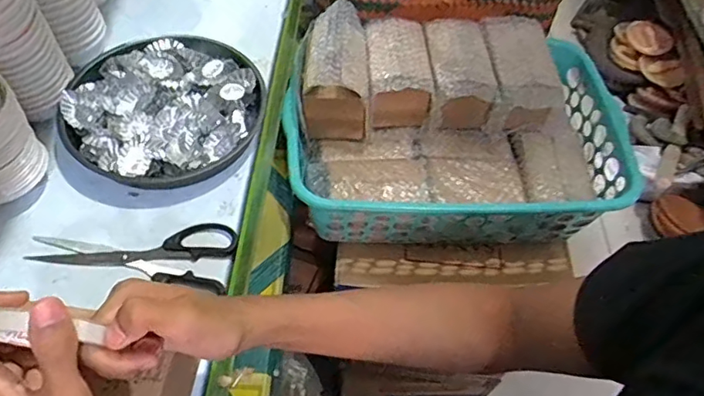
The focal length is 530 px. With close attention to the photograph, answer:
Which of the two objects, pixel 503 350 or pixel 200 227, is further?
pixel 200 227

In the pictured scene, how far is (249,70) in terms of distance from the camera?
607 millimetres

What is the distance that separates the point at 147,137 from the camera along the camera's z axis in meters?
0.550

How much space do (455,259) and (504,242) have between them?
74 millimetres

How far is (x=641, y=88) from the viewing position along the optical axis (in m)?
2.007

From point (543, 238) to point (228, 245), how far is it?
1.531 ft

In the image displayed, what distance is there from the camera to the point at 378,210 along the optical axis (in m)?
0.646

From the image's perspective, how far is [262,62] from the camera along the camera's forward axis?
2.186 feet

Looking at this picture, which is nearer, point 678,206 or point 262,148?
point 262,148

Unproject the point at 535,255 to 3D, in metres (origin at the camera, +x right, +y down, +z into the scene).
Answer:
(0.264, 0.083, 0.780)

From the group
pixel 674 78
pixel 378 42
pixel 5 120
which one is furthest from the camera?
pixel 674 78

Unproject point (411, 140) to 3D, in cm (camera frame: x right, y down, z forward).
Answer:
(8.5, -8.2, 76.3)

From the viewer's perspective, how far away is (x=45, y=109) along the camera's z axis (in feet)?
1.802

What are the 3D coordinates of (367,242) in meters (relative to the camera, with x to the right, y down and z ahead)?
(0.021, 0.063, 0.760)

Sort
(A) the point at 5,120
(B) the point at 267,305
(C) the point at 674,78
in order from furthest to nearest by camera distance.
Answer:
(C) the point at 674,78 > (A) the point at 5,120 > (B) the point at 267,305

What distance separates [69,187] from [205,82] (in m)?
0.183

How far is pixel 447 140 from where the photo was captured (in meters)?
0.765

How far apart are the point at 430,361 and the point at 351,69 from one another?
1.351ft

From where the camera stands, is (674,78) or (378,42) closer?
(378,42)

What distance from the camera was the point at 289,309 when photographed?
1.237ft

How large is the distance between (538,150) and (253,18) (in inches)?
17.05

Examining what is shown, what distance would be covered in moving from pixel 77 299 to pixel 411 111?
0.475m

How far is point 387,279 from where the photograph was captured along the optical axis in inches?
29.41
